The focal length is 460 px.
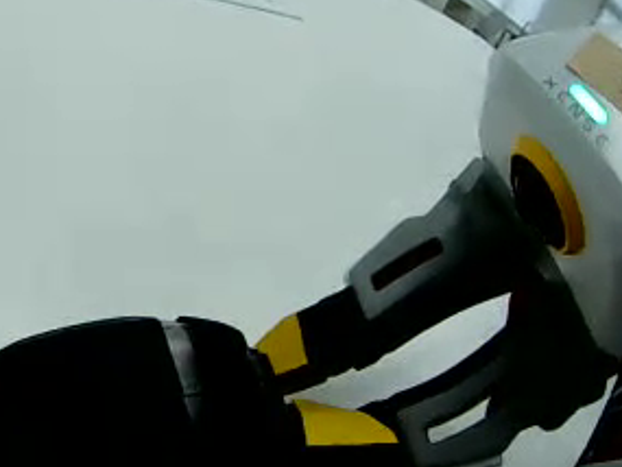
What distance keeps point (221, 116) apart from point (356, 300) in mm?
182

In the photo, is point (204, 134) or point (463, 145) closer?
point (204, 134)

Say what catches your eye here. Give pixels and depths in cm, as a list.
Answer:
- black rounded tape measure case (105, 385): 7.7 cm

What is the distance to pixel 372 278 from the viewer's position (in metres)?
0.17

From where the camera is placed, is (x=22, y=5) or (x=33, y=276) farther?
(x=22, y=5)

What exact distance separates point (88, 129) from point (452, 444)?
0.23 meters

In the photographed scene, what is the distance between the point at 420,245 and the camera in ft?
0.56

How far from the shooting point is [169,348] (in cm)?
8.7

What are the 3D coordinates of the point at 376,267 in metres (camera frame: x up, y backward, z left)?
(-0.012, -0.171, -0.025)

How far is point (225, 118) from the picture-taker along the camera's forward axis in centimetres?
30.0

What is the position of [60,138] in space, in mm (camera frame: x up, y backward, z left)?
(50, -213, 130)

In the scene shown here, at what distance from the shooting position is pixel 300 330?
17.1 cm

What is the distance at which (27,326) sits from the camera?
14.8cm

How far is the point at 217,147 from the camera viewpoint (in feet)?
0.90

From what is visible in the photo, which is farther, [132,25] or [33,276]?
[132,25]

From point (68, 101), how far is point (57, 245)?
0.353 ft

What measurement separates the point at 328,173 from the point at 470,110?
0.40 metres

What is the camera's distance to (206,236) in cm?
22.5
